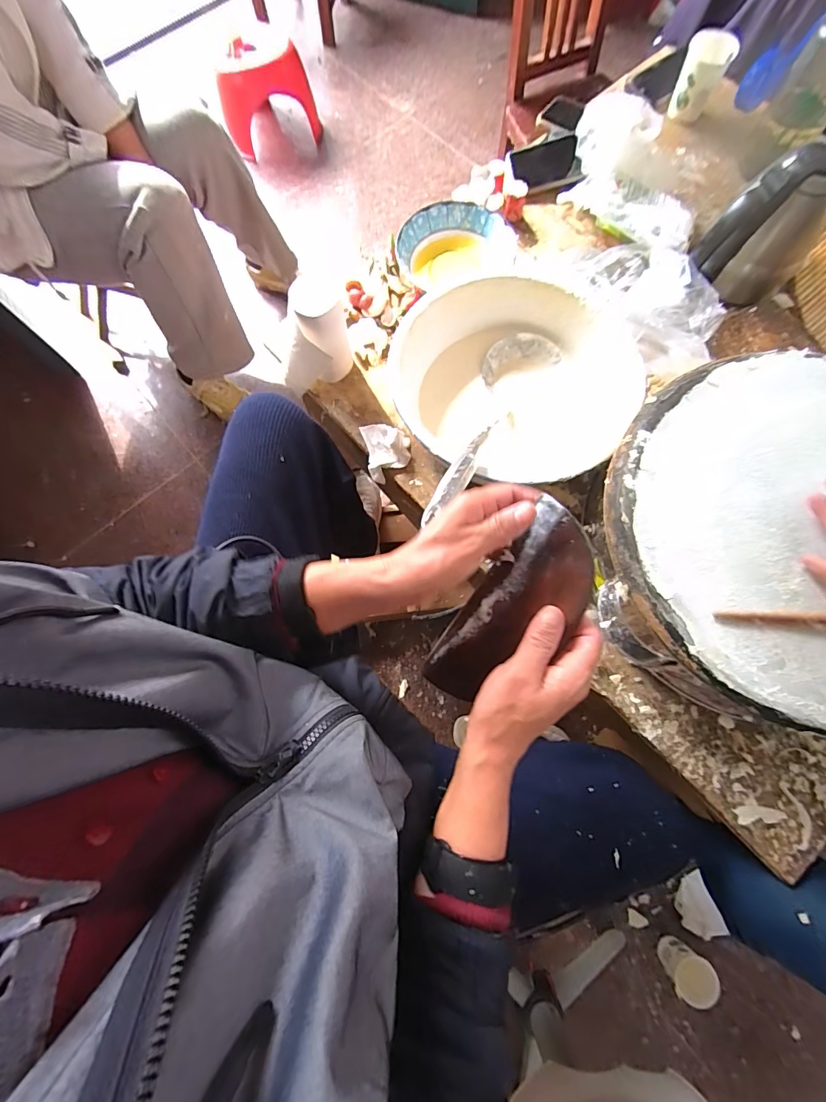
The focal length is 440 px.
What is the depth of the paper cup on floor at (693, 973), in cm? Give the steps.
Endpoints: (671, 935), (709, 1010)
Real size ≈ 14.5 cm
Apparent size = √((709 - 671)² + (1010 - 935)²) = 84 px
Depth = focal length · real size / apparent size = 440 · 14.5 / 84 = 76.0 cm
